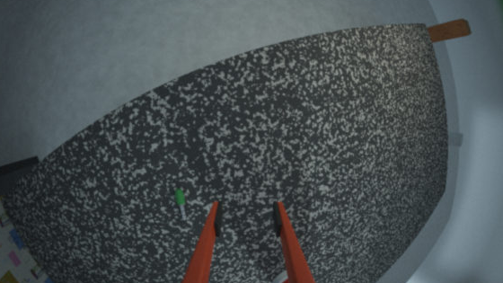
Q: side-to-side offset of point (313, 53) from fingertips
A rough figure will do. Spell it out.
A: twelve centimetres right
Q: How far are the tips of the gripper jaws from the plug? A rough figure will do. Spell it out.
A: eighteen centimetres
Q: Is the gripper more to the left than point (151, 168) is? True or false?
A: false
